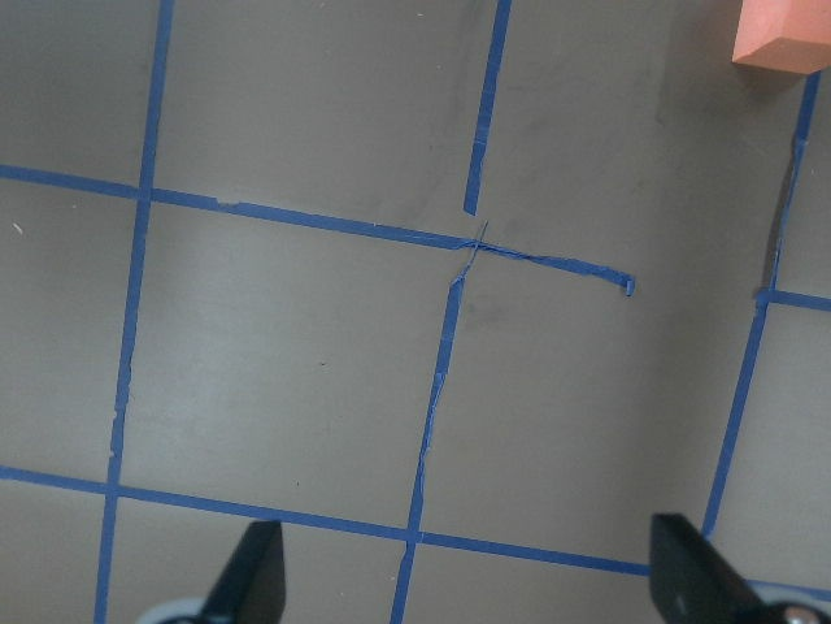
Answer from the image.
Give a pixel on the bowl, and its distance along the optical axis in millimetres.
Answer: This photo doesn't show any bowl.
